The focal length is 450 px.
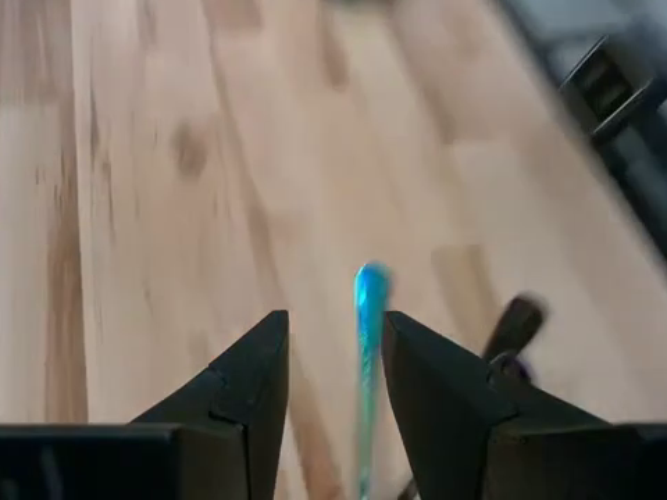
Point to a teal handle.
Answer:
(370,322)

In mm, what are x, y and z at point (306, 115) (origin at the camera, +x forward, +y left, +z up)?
(289, 18, 86)

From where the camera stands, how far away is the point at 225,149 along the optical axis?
26.8 centimetres

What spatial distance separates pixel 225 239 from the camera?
0.792 ft

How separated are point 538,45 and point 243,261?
0.920 ft

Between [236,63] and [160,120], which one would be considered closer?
[160,120]

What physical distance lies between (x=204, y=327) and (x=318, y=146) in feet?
0.429

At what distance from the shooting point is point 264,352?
0.261 feet

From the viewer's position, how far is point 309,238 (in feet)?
0.818

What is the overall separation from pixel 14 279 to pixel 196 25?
0.210 m

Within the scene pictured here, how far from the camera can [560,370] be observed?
0.237 meters

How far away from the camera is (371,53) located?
32.4 cm

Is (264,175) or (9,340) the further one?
(264,175)

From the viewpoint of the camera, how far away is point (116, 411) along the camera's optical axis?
19.5cm

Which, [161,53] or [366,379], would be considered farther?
[161,53]

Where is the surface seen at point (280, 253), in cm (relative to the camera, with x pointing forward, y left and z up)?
(24.3, 2.9, -0.2)

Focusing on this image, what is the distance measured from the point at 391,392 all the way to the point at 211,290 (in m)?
0.149

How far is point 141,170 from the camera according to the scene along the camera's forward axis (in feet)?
0.831
